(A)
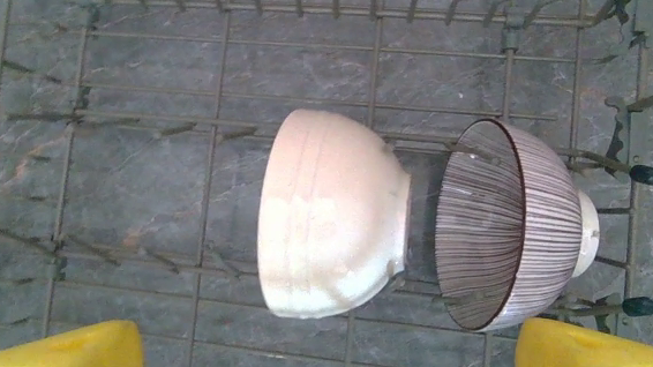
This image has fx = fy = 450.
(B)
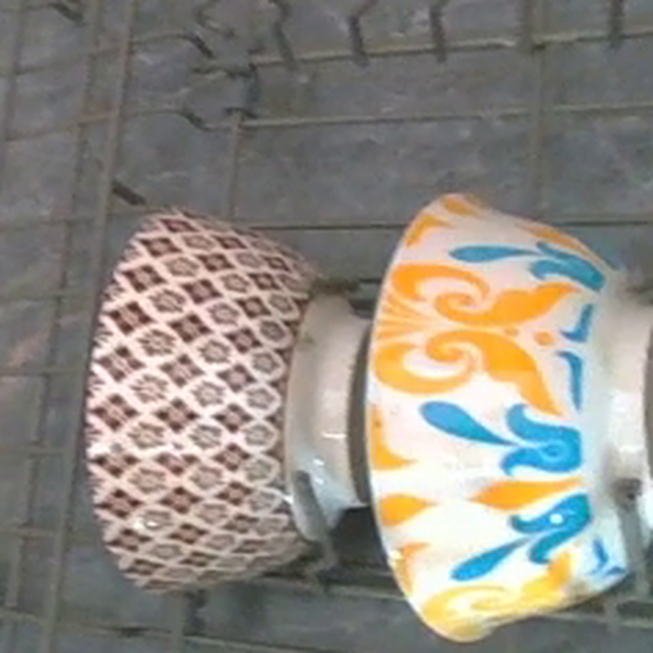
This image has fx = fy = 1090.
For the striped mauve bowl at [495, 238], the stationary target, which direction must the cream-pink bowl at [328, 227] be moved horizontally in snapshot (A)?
right

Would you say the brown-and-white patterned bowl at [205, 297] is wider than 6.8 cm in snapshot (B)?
no

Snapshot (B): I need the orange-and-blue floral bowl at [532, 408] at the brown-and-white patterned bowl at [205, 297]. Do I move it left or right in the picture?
left

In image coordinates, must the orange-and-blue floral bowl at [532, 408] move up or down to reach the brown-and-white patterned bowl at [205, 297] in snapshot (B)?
up

